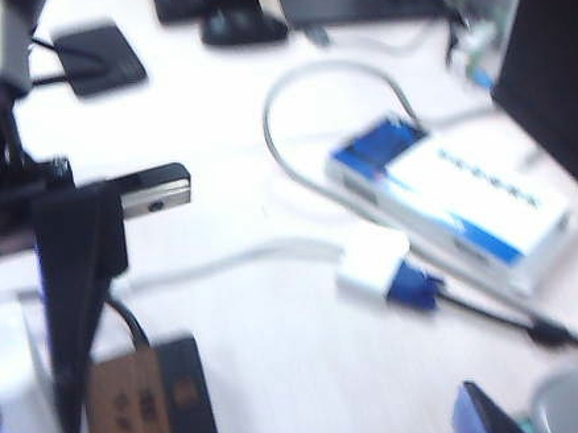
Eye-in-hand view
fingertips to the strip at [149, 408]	289 mm.
